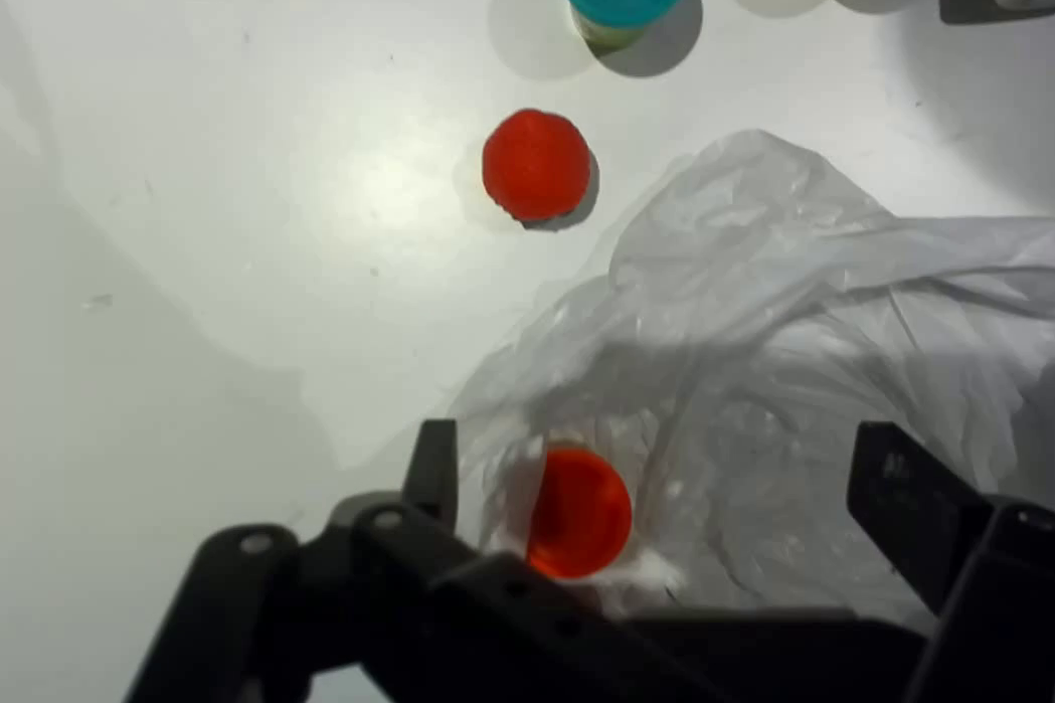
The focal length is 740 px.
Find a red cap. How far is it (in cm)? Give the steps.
Position in the image: (579, 530)
Edges: (568, 577), (597, 454)
Size in pixels = √((597 − 568)² + (577 − 454)²) = 126 px
True size ≈ 5.0 cm
Depth = focal length × true size ÷ size in pixels = 740 × 5.0 ÷ 126 = 29.4 cm
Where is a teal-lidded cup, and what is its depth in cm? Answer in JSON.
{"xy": [610, 10], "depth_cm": 27.2}
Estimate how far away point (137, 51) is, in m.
0.335
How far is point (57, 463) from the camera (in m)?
0.356
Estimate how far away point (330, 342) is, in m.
0.343
